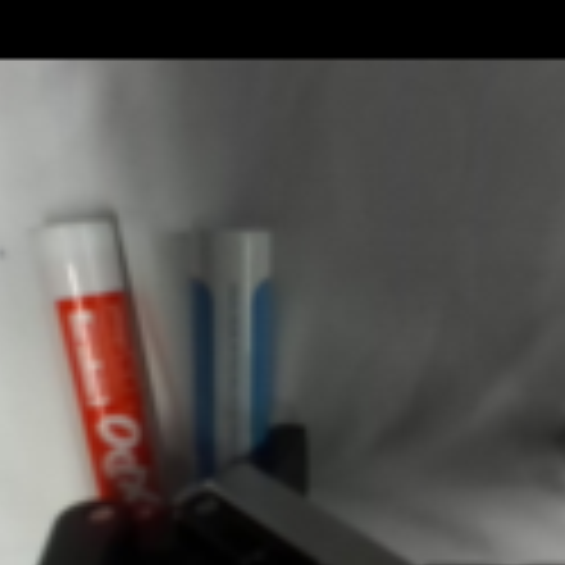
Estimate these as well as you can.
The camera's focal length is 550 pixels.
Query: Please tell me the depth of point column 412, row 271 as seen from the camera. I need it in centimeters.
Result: The depth is 13.8 cm.
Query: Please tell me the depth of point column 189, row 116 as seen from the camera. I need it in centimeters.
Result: The depth is 13.9 cm.
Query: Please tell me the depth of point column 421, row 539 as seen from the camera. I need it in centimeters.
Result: The depth is 14.0 cm.
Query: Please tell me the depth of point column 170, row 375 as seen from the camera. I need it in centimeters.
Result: The depth is 13.8 cm.
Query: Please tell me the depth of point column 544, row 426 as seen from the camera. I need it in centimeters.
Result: The depth is 13.9 cm.
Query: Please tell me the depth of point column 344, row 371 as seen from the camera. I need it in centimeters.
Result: The depth is 13.9 cm.
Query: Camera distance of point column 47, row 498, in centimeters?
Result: 14.3 cm or so.
